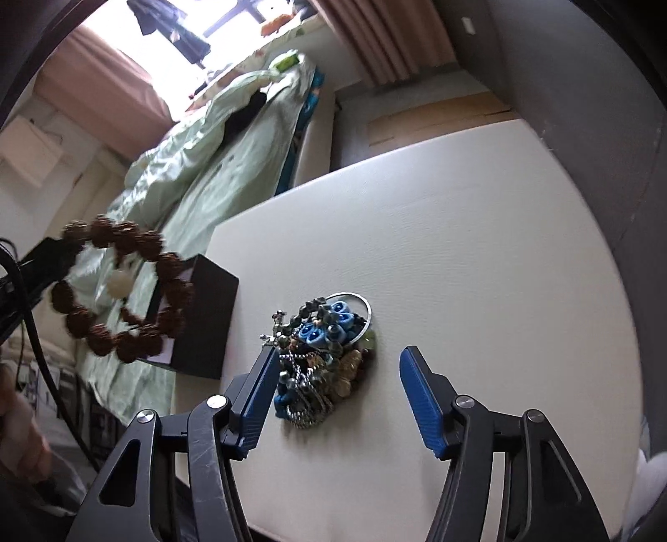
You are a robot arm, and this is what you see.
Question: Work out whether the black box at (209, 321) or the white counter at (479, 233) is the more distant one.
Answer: The black box.

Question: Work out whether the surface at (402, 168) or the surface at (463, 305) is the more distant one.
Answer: The surface at (402, 168).

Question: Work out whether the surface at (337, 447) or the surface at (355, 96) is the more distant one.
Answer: The surface at (355, 96).

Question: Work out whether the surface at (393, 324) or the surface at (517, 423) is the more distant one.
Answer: The surface at (393, 324).

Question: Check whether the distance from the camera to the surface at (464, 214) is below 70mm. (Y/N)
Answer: N.

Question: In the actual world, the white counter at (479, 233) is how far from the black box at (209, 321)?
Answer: 244mm.

